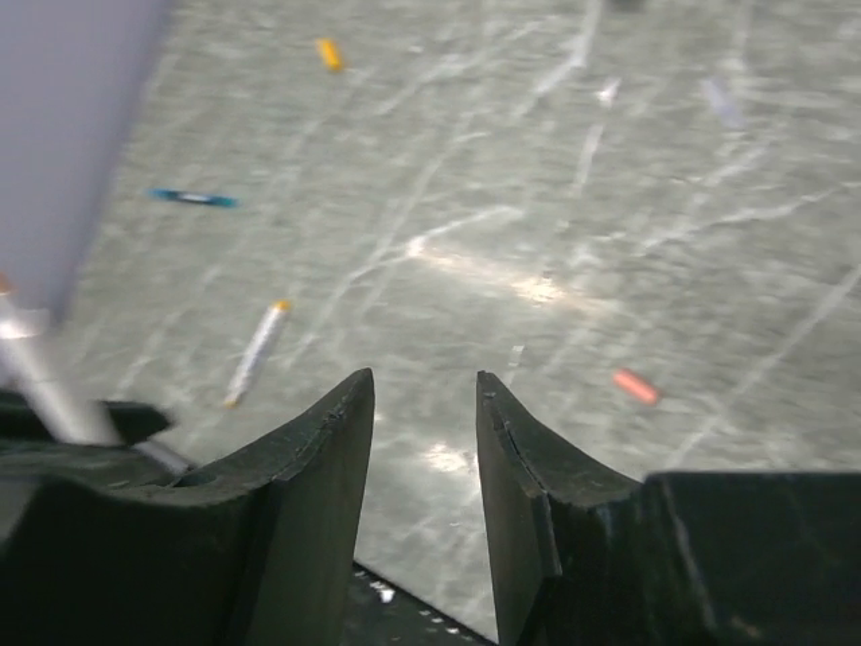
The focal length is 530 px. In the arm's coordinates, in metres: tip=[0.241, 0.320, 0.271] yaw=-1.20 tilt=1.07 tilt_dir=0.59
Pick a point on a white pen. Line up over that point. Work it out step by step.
White pen: at (271, 323)
Spot straight below the gripper: (570, 396)
Error right in the image ≈ -0.265 m
Error up in the image ≈ 0.066 m
Image right, in the arm's axes = (cos(yaw), sin(yaw)) = (cos(-1.20), sin(-1.20)) = (0.362, -0.932)
Image up, in the arm's axes = (-sin(yaw), cos(yaw)) = (0.932, 0.362)
Move = error right * image right + error up * image up = -0.265 * (0.362, -0.932) + 0.066 * (0.932, 0.362) = (-0.034, 0.271) m
Goal = tip + move = (0.241, 0.320) + (-0.034, 0.271) = (0.207, 0.591) m
Distance to move = sqrt((-0.034)^2 + 0.271^2) = 0.273 m
Already lined up (within 0.02 m)? 0.273 >= 0.02, so no
